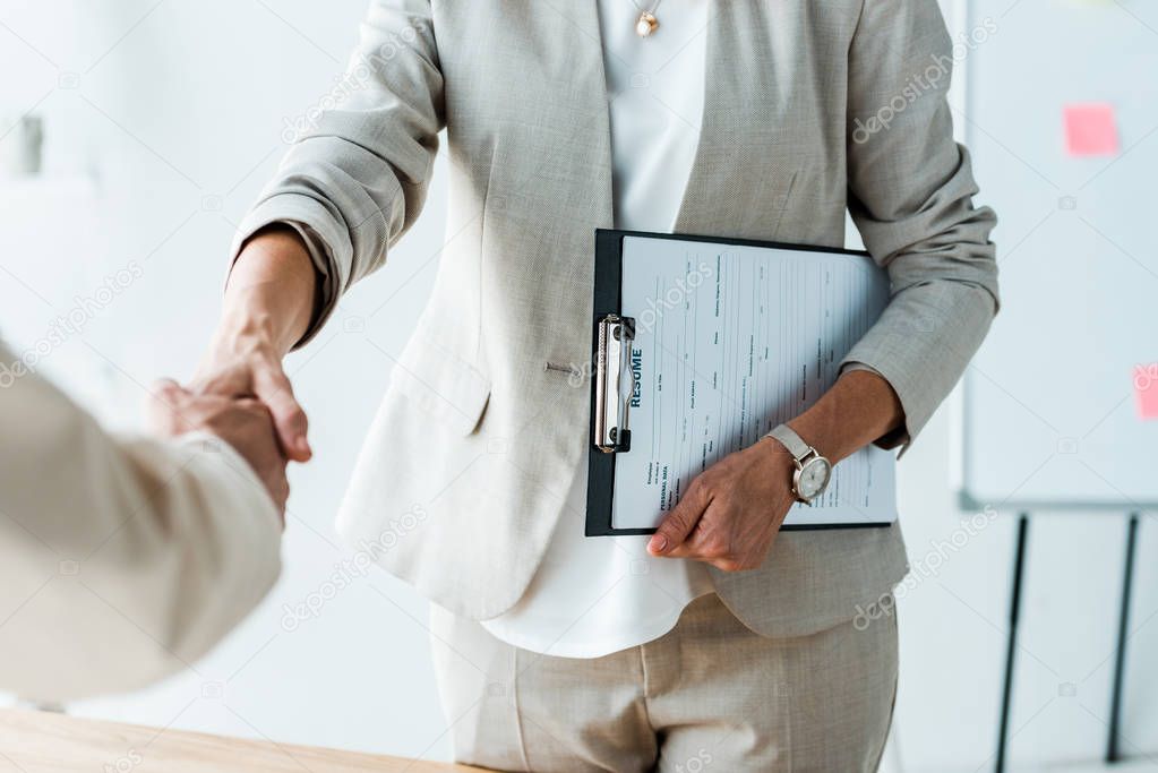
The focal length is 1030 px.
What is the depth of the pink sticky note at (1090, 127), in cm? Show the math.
Opposite edges: (1063, 130), (1118, 130)
Actual size ~ 10.4 cm
Size in pixels = 1118 - 1063 = 55 px
Distance from the camera = focal length * actual size / size in pixels = 1030 * 10.4 / 55 = 194.8 cm
